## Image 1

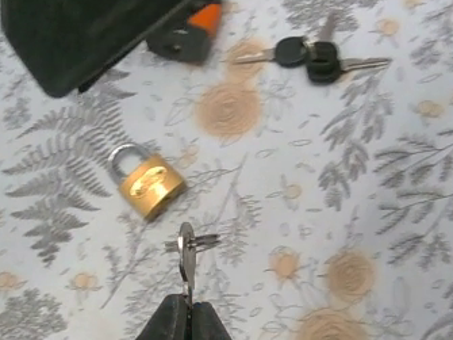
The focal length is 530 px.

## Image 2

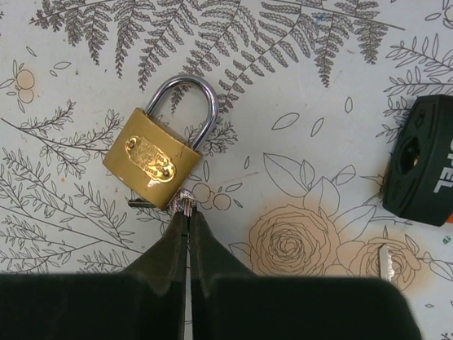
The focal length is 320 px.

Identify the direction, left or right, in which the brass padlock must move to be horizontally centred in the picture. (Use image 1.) right
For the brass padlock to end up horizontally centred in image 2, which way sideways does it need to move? right
